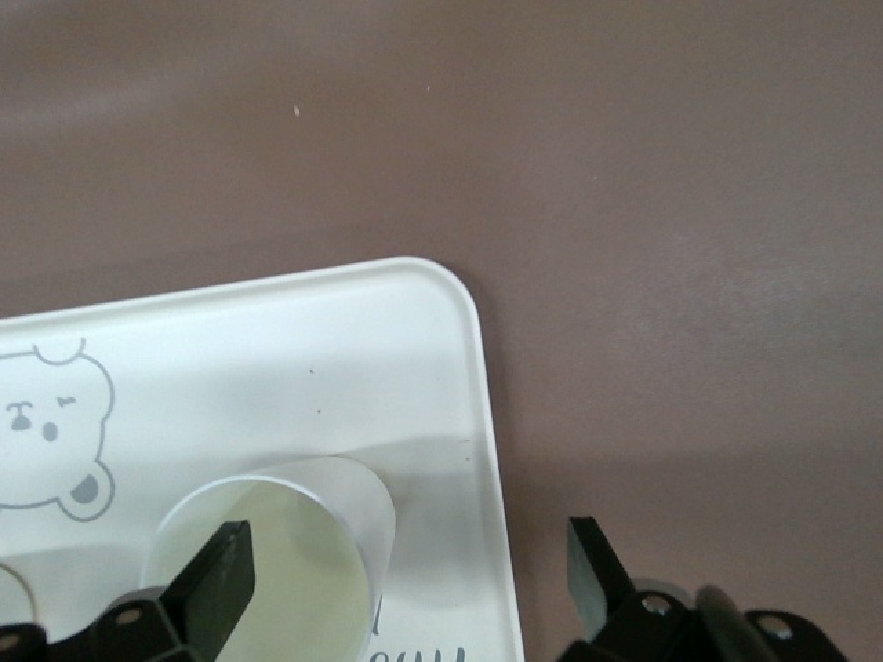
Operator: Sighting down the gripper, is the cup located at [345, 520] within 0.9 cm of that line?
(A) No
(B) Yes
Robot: (A)
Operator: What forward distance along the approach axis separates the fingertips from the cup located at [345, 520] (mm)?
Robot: 8 mm
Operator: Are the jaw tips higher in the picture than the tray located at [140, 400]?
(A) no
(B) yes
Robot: (A)
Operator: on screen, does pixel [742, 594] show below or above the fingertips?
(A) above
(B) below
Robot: (B)
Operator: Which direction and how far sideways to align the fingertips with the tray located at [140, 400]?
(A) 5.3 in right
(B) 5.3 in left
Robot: (B)
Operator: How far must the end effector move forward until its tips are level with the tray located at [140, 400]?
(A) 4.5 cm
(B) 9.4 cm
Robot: (B)
